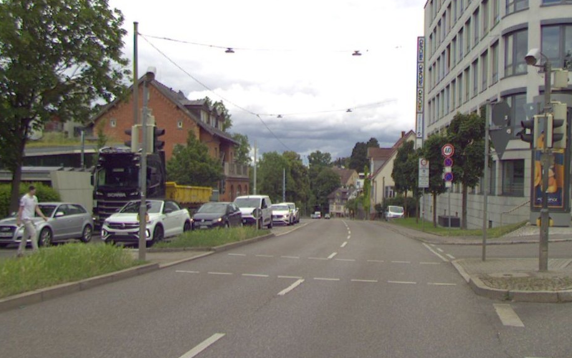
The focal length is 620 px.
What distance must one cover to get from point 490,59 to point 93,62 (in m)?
26.3

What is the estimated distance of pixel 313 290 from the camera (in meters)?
9.69

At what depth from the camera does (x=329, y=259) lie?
15.1 meters

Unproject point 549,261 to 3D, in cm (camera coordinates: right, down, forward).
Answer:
(580, 174, 1375)

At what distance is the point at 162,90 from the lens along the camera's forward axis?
58.3 m

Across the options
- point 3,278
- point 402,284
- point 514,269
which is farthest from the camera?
point 514,269

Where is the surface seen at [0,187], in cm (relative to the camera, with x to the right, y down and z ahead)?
(-1422, 41, 3043)

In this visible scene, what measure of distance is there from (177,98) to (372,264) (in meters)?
47.2

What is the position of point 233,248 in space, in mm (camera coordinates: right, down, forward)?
(-1520, 1919, 17644)

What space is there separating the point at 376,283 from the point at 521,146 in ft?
86.8

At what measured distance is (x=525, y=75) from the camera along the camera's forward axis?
112 ft

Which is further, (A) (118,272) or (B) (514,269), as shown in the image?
(B) (514,269)

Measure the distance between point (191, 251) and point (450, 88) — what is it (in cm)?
4366

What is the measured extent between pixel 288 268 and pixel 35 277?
5.24 m

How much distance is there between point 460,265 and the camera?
44.6 feet

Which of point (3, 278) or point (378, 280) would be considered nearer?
point (3, 278)

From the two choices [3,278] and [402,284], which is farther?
[402,284]

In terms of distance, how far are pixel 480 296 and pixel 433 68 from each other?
56.6 meters

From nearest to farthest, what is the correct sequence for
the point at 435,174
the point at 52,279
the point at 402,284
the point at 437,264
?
the point at 52,279, the point at 402,284, the point at 437,264, the point at 435,174

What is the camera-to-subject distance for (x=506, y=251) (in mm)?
17367

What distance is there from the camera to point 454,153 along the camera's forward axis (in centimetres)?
3341

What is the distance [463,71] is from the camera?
47.3 meters

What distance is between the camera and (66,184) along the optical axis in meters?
37.0
